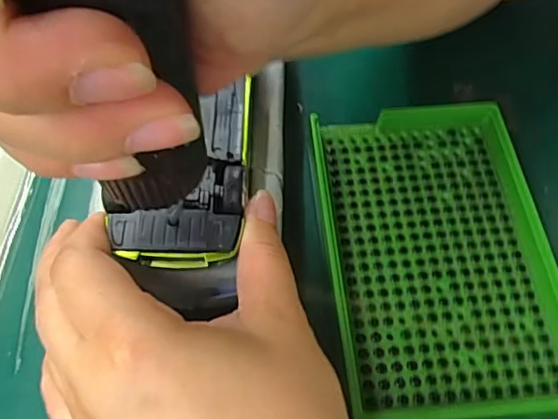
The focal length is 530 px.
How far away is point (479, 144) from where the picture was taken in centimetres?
25.7

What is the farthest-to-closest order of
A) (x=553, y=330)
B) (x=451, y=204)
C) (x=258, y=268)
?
(x=451, y=204), (x=553, y=330), (x=258, y=268)

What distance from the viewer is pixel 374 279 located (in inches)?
8.82

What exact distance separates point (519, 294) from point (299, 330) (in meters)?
0.10

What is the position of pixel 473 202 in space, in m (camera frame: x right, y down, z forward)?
(0.088, -0.003, 0.242)

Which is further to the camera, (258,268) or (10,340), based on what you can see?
(10,340)

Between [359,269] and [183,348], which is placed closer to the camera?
[183,348]

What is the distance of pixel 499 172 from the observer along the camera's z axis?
0.817 feet

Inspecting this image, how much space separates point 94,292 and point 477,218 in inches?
6.50

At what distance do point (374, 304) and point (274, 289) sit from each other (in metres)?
0.06

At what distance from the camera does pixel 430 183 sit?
0.25 meters

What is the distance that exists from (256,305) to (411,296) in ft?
0.25

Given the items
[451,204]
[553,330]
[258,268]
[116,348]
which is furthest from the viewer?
[451,204]

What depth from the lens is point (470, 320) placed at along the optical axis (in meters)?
0.22

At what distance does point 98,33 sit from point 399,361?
0.17 metres

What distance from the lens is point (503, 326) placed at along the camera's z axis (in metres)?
0.21

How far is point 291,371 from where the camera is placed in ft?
0.52

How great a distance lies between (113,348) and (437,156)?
0.17 meters

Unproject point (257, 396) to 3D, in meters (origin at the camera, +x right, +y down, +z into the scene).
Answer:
(-0.006, 0.051, 0.147)

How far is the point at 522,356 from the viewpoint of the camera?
209mm

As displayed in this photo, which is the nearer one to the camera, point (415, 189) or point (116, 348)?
point (116, 348)

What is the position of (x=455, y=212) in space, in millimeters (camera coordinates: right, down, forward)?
(79, 1, 239)

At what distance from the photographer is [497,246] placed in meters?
0.23
